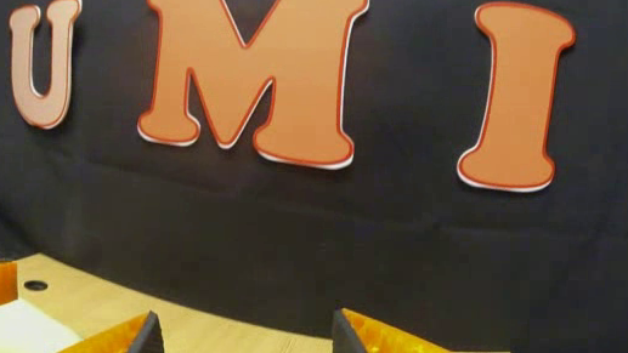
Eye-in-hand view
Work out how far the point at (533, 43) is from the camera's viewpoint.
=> Roughly 48.0 centimetres.
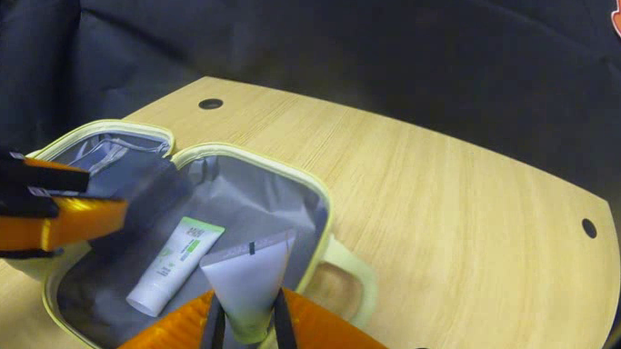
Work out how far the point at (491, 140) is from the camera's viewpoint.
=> Roughly 50.8 centimetres.
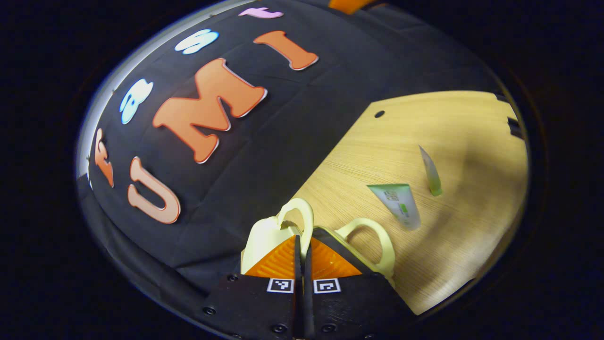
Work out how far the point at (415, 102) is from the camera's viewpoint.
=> Roughly 43.2 centimetres.
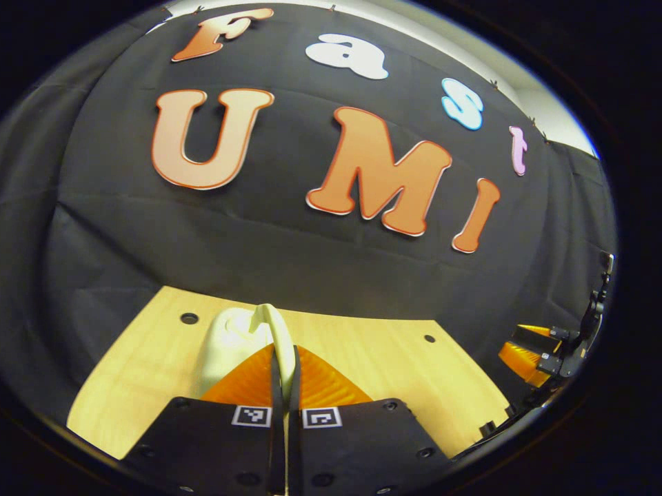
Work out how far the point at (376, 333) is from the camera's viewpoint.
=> Roughly 75.5 centimetres.
